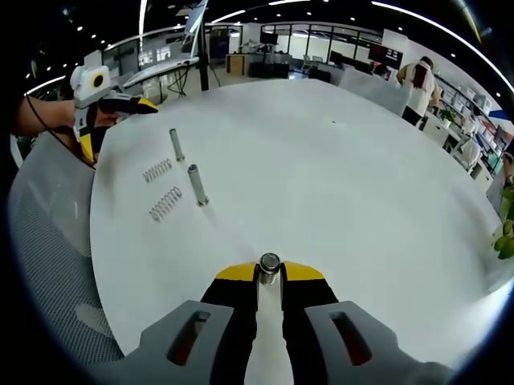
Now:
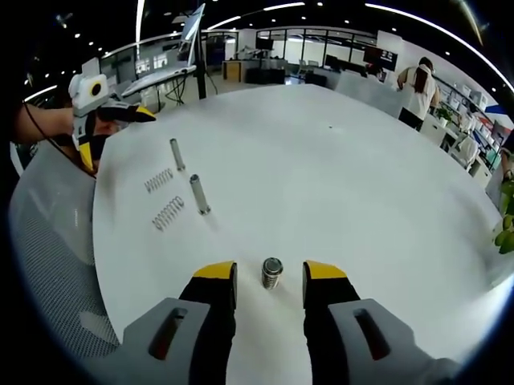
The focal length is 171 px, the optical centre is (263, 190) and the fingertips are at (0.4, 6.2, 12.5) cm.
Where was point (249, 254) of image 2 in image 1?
[247, 248]
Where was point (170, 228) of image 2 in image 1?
[167, 219]
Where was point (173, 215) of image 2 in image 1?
[171, 206]
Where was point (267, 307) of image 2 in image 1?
[266, 305]
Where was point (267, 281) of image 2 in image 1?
[264, 278]
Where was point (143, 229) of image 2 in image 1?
[140, 220]
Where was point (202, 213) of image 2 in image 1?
[200, 205]
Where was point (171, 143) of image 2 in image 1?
[170, 133]
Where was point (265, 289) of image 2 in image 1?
[263, 286]
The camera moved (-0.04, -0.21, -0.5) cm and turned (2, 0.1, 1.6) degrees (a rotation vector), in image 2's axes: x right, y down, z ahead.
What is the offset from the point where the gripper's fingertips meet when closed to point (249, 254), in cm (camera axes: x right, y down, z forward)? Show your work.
Match in image 1: (247, 248)
Lens distortion: small
Corrected for the turn = (247, 248) rotated by (-2, -0.1, -1.6) degrees = (248, 255)
Disparity in x = 248 - 249 = -1 px, too small to triangulate
Depth ≈ 17.6 cm
Right of the camera ≈ -1.6 cm
Down from the camera ≈ 7.0 cm
From the fingertips = (right, down, depth) - fingertips = (-1.6, 7.0, 17.6) - (0.4, 6.2, 12.5) = (-2.0, 0.8, 5.1) cm
Would the fingertips close on that exact spot? no
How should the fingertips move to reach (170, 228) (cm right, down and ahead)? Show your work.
Match in image 1: (167, 219)
Lens distortion: too large to triangulate
Depth ≈ 19.1 cm
Right of the camera ≈ -11.9 cm
Down from the camera ≈ 4.9 cm
From the fingertips = (right, down, depth) - fingertips = (-11.9, 4.9, 19.1) - (0.4, 6.2, 12.5) = (-12.3, -1.3, 6.6) cm
Would the fingertips close on that exact spot? no
